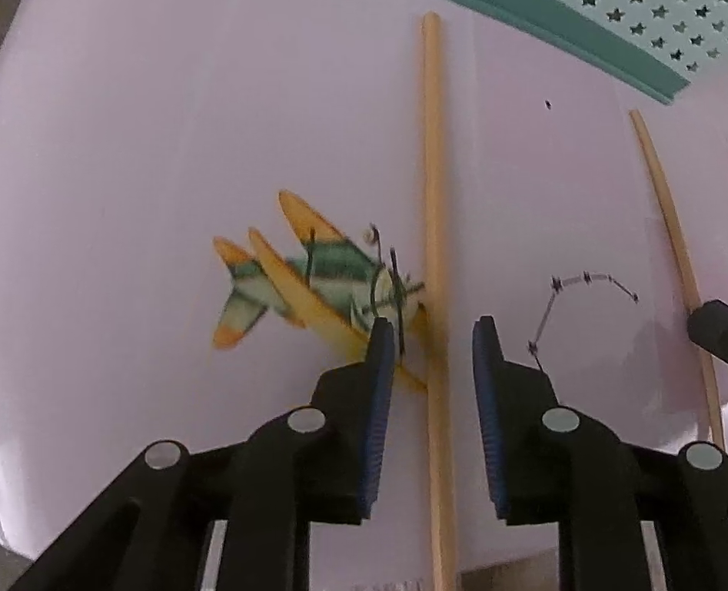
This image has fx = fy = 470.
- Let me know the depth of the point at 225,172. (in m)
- Maybe 0.128 meters.
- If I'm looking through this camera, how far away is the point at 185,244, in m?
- Somewhere near 0.121 meters.
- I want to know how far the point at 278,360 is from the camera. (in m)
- Depth: 0.125 meters.
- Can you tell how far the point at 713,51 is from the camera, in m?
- About 0.183 meters from the camera.
